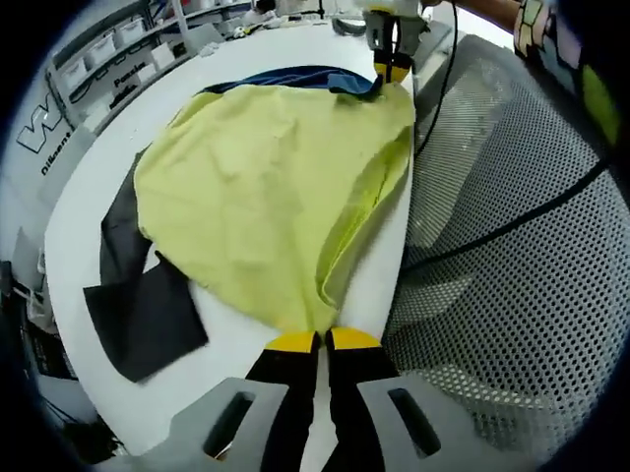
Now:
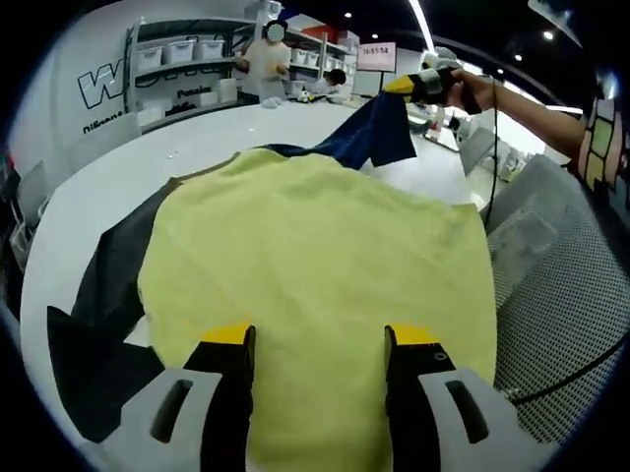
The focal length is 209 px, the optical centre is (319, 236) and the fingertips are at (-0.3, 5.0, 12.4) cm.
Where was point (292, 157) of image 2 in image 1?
[225, 92]
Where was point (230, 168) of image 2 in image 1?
[179, 118]
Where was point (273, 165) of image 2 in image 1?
[211, 103]
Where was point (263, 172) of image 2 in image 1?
[205, 111]
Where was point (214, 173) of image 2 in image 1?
[168, 129]
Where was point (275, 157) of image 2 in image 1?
[212, 97]
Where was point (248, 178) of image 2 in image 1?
[195, 120]
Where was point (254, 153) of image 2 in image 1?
[195, 100]
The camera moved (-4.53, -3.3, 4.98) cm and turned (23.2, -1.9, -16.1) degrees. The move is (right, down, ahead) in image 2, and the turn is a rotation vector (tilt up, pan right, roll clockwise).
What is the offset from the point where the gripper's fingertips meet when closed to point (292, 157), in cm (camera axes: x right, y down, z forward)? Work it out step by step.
In image 1: (225, 92)
Lens distortion: too large to triangulate
Depth ≈ 29.5 cm
Right of the camera ≈ -4.0 cm
Down from the camera ≈ -11.7 cm
Offset = (right, down, depth) - fingertips = (-4.0, -11.7, 29.5) - (-0.3, 5.0, 12.4) = (-3.7, -16.7, 17.1) cm
Between the fingers? no
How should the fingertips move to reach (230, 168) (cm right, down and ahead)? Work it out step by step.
In image 1: (179, 118)
Lens distortion: too large to triangulate
Depth ≈ 25.9 cm
Right of the camera ≈ -12.2 cm
Down from the camera ≈ -9.3 cm
Offset = (right, down, depth) - fingertips = (-12.2, -9.3, 25.9) - (-0.3, 5.0, 12.4) = (-11.9, -14.3, 13.5) cm
Between the fingers? no
